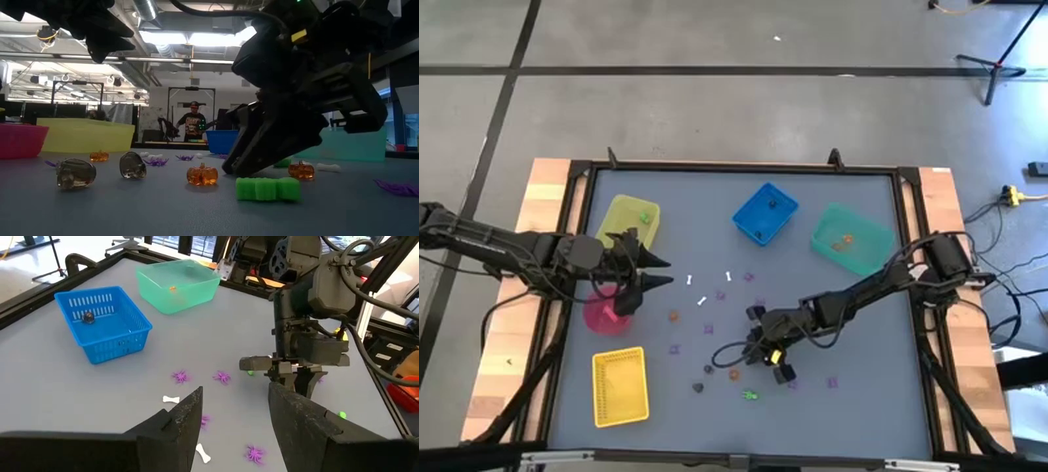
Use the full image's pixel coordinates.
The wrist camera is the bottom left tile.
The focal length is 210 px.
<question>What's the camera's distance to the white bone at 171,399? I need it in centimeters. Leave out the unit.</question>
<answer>32.4</answer>
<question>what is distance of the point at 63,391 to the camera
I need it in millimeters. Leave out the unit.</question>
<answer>298</answer>
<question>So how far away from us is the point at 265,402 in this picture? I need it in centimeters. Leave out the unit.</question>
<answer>36.0</answer>
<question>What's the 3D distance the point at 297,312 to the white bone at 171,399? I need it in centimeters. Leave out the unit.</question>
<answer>22.9</answer>
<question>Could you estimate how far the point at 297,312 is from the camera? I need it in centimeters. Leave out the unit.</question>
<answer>30.9</answer>
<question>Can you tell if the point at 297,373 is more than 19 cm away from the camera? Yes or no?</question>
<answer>Yes.</answer>
